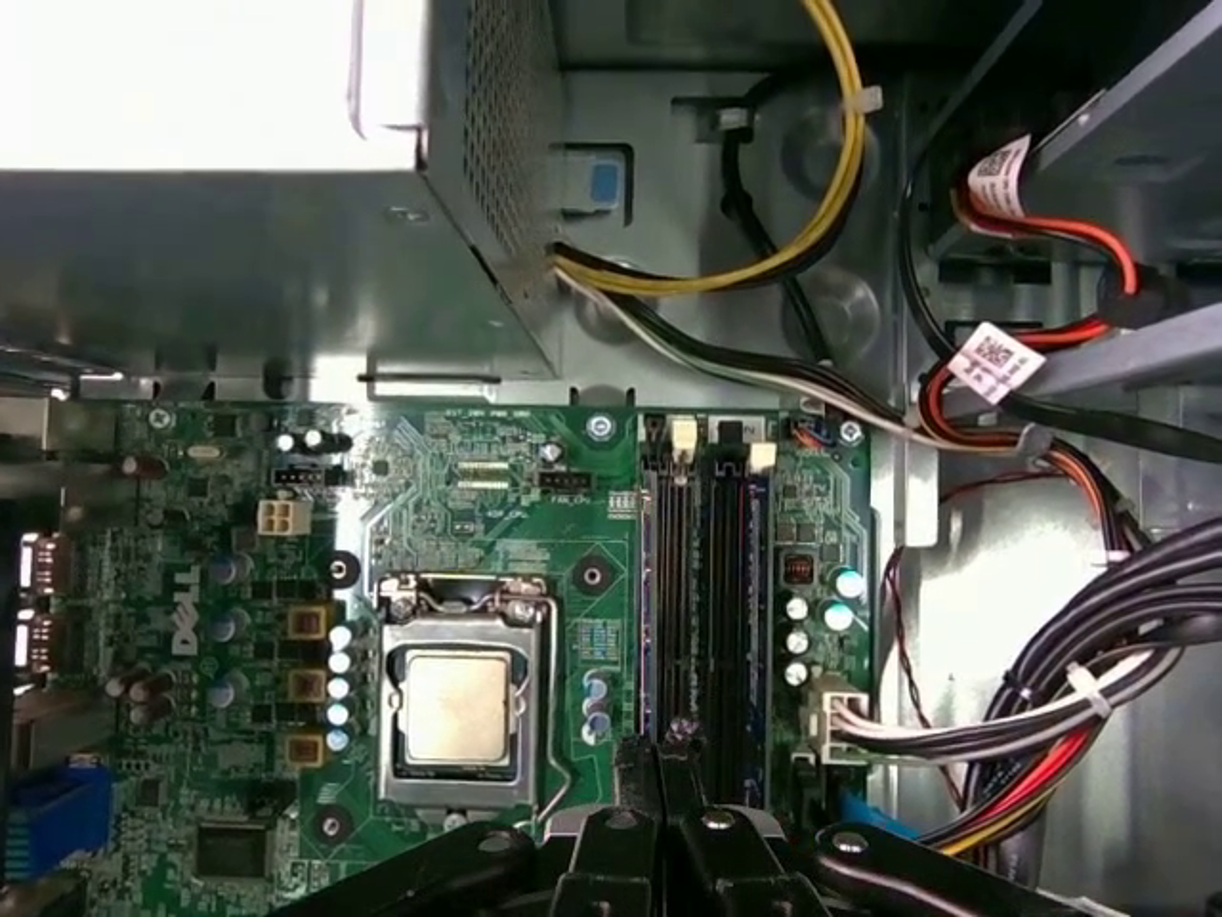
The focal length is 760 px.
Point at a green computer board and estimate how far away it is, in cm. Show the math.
Pixel: (346, 619)
Endpoints: (42, 660), (871, 660)
Apparent size = 871 − 42 = 829 px
Actual size ≈ 24.2 cm
Depth = focal length × actual size ÷ apparent size = 760 × 24.2 ÷ 829 = 22.2 cm
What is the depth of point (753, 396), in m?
0.23
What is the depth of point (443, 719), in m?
0.21
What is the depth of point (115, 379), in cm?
23.6
